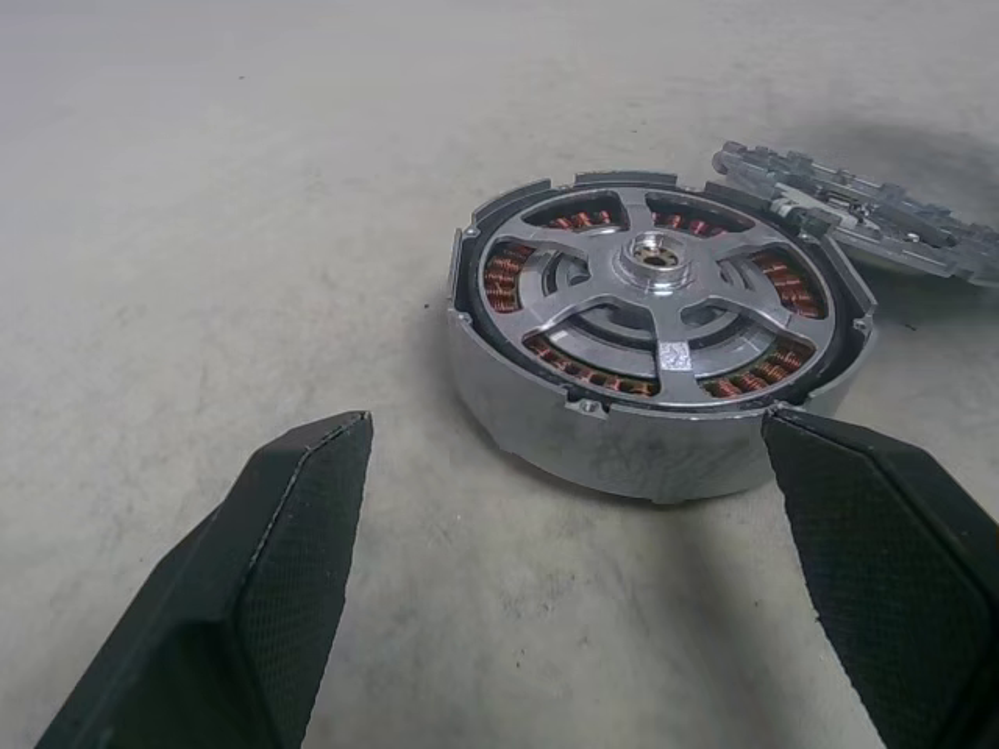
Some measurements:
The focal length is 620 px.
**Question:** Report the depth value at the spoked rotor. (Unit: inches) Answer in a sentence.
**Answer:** The estimated depth of the spoked rotor from the camera is 4.9in.

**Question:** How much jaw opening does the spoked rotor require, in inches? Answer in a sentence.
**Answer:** The width across the spoked rotor works out to 3.1in.

